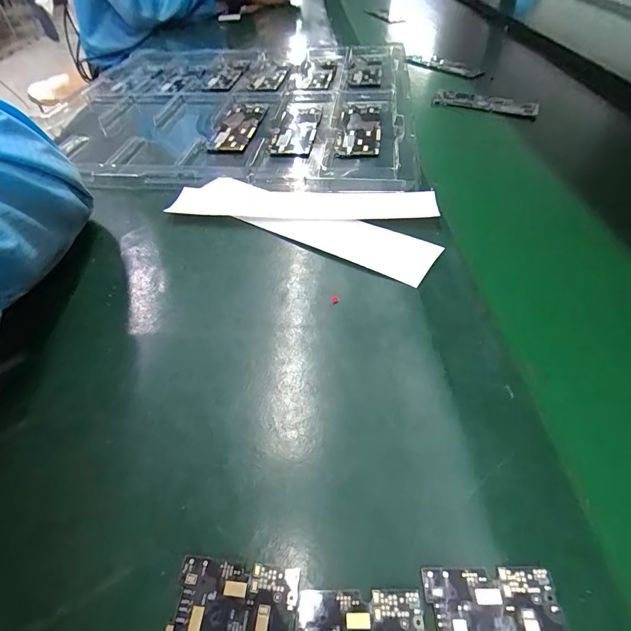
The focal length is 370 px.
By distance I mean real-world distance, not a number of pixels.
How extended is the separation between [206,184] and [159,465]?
244mm

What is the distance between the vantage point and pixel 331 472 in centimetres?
17.1

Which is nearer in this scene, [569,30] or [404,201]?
[404,201]

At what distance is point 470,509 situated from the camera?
0.511ft

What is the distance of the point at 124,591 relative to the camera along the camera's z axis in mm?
139

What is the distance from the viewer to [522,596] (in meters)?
0.131

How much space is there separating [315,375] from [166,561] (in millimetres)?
106

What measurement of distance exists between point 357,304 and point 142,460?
14.6 centimetres

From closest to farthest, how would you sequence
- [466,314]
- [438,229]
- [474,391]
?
[474,391] < [466,314] < [438,229]

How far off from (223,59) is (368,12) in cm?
40.7

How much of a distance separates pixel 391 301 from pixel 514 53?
69.5 cm

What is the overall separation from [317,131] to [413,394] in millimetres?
326

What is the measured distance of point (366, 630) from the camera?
0.129m

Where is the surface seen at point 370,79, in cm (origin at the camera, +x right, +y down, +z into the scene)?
(7.2, -30.9, 48.2)

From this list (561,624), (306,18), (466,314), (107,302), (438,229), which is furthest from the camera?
(306,18)

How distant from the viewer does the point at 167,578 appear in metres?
0.141

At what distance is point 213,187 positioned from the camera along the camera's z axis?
33.1cm

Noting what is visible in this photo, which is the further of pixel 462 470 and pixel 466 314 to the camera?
pixel 466 314

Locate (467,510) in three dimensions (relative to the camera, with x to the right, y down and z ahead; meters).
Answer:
(0.064, 0.083, 0.156)

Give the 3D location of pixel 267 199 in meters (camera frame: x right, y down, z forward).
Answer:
(-0.043, -0.105, 0.335)

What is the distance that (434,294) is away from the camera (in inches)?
9.27

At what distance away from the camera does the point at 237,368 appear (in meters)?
0.207

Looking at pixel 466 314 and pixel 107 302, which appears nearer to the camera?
pixel 466 314
